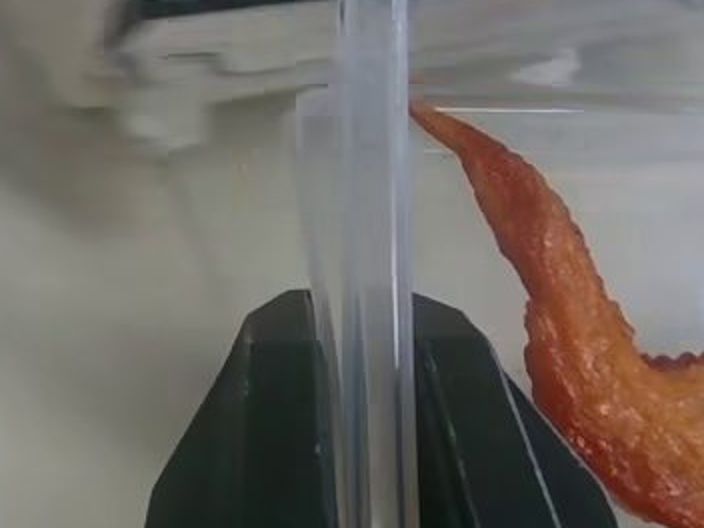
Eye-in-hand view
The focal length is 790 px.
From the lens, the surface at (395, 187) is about 8 centimeters away.
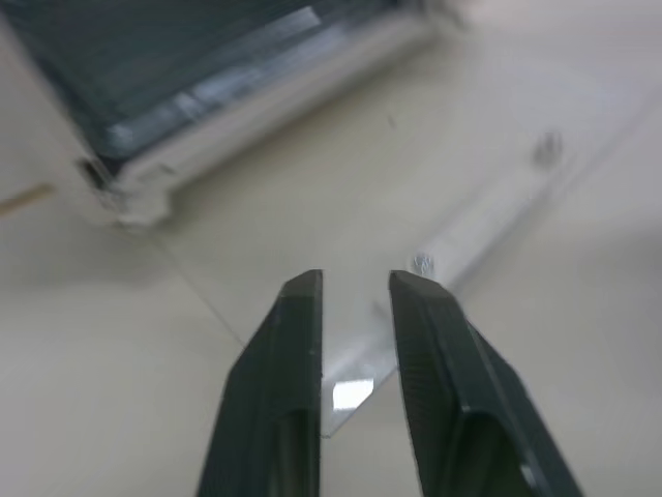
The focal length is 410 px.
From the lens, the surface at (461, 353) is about 7 centimeters away.
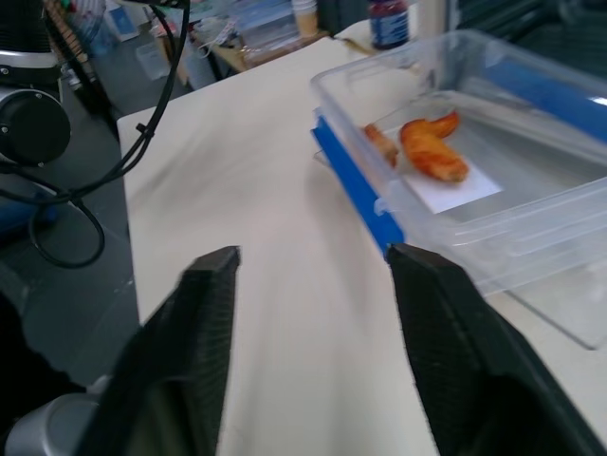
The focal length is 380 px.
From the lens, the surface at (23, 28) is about 29 centimeters away.
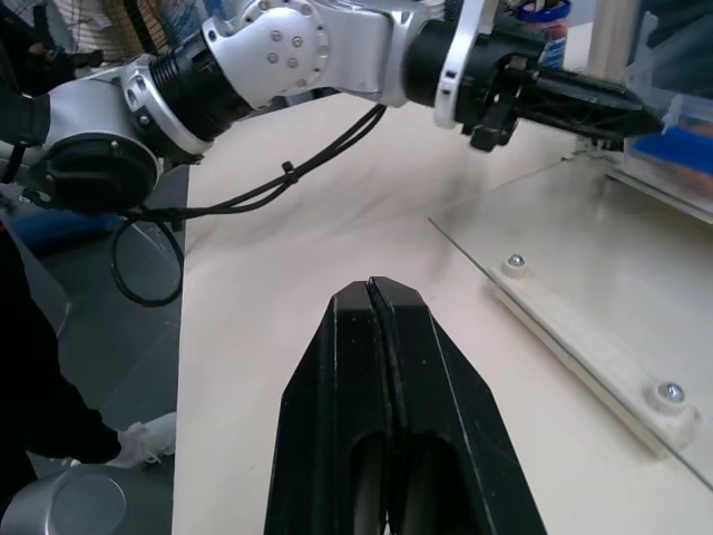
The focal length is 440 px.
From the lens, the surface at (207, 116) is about 28 centimeters away.
